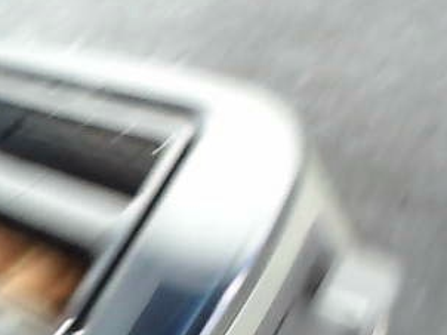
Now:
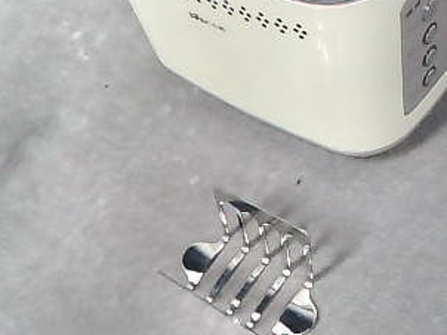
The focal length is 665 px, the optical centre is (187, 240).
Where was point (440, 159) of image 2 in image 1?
out of view
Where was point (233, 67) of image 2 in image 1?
out of view
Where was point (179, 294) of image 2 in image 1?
out of view
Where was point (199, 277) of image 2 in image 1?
out of view
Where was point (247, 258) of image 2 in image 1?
out of view
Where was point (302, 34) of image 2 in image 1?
out of view
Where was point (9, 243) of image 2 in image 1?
out of view
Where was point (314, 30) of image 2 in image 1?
out of view
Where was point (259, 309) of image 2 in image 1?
out of view
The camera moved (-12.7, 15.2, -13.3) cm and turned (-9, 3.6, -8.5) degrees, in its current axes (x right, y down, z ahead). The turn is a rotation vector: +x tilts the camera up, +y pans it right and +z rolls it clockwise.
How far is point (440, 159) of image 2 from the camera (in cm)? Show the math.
Match in image 1: out of view, so can't triangulate
Depth ≈ 48.6 cm
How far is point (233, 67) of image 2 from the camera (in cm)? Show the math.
Match in image 1: out of view, so can't triangulate
Depth ≈ 47.6 cm
